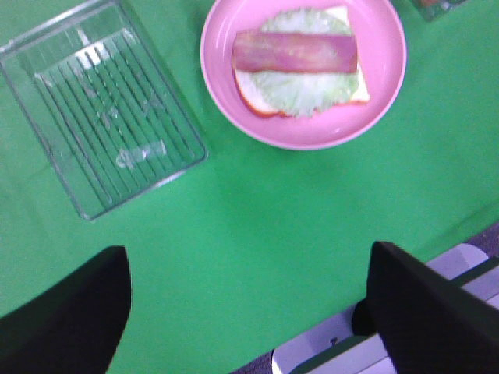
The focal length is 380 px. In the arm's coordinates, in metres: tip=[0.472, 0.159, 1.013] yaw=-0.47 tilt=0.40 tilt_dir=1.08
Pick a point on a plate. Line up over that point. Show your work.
Plate: pixel (375, 21)
Spot straight below the gripper: (239, 209)
Error right in the picture ≈ 0.140 m
Error up in the picture ≈ 0.201 m
Picture right, in the arm's axes = (cos(yaw), sin(yaw)) = (cos(-0.47), sin(-0.47)) = (0.892, -0.453)
Picture up, in the arm's axes = (-sin(yaw), cos(yaw)) = (0.453, 0.892)
Move = error right × picture right + error up × picture up = 0.140 × (0.892, -0.453) + 0.201 × (0.453, 0.892) = (0.216, 0.116) m
New position = tip + move = (0.472, 0.159) + (0.216, 0.116) = (0.688, 0.275) m
Length of the move = √(0.216² + 0.116²) = 0.245 m
Lined up to begin with (within 0.02 m)? 0.245 ≥ 0.02, so no
